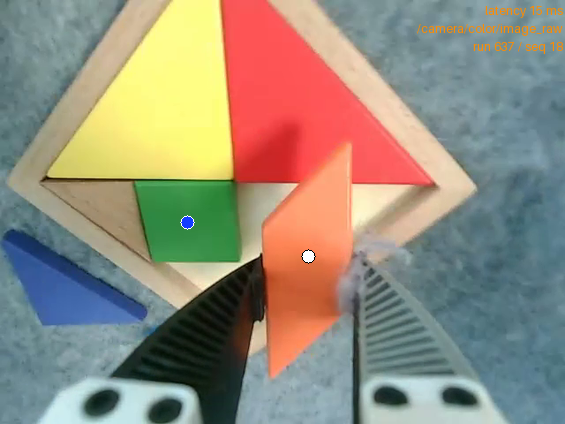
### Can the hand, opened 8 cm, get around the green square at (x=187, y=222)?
yes

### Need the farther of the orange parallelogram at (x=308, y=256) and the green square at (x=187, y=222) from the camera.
the green square

